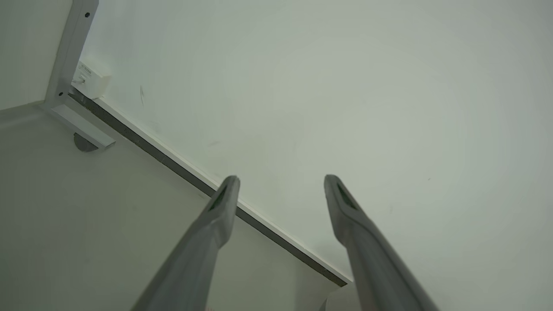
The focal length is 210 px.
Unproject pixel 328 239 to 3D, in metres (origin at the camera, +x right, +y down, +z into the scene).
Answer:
(0.213, 0.303, 0.854)

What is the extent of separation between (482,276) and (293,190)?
3.063 feet

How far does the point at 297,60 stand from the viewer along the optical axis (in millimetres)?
564

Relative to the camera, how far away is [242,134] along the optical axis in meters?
0.68

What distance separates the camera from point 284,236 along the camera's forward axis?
852 millimetres

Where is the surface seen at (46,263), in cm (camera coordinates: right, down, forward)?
(-45.2, 19.3, 38.4)

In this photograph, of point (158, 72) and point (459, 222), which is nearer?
point (158, 72)

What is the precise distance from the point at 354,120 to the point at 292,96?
197 millimetres

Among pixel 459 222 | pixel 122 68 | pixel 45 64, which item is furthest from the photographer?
pixel 459 222

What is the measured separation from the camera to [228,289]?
614 millimetres

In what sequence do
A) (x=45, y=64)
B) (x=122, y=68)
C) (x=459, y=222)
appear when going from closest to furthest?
(x=45, y=64), (x=122, y=68), (x=459, y=222)

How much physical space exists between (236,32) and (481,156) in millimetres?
817

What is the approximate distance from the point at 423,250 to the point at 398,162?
1.446 ft

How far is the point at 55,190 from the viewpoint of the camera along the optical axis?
1.551ft

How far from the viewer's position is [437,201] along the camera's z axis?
2.362ft

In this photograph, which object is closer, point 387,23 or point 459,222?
point 387,23

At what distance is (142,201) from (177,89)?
1.142 ft

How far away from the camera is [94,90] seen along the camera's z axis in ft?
1.99

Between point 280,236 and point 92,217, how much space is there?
60.3 cm

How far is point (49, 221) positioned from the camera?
0.43 meters

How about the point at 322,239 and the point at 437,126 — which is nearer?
the point at 437,126

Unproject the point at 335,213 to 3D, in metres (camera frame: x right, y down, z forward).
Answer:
(0.025, 0.020, 0.087)

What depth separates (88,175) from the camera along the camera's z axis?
0.55 meters
